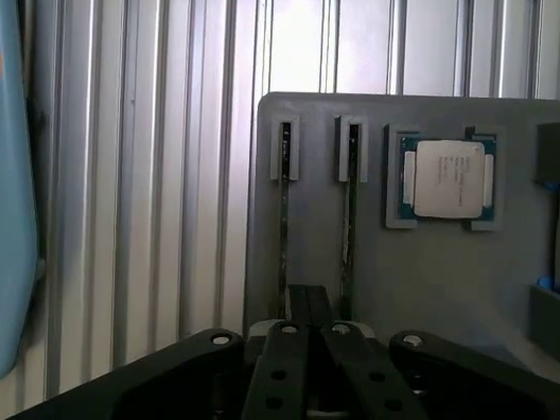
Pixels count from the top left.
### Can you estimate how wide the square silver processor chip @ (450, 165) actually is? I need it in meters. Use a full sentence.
From the image, the width of the square silver processor chip @ (450, 165) is estimated at 0.038 m.

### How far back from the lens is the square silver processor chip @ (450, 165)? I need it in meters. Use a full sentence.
The square silver processor chip @ (450, 165) appears at a camera distance of 0.227 m.

